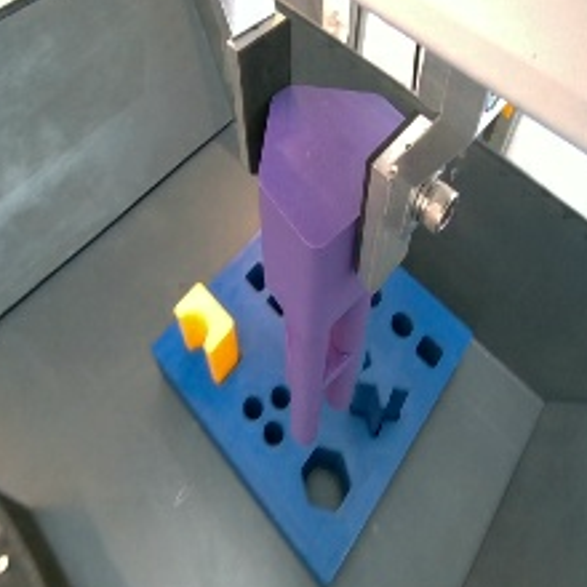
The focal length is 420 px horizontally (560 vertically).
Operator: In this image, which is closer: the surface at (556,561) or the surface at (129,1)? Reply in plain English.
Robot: Looks like the surface at (556,561).
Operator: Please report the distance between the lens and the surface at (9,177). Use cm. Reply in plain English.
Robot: Close to 47.5 cm.
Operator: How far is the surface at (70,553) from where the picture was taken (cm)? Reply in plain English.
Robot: It's 38.1 cm away.
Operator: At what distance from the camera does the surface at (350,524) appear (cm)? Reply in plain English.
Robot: 34.5 cm.
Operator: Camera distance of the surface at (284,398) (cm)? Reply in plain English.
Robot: Roughly 40.9 cm from the viewpoint.
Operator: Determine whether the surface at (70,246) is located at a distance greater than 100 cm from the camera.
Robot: No
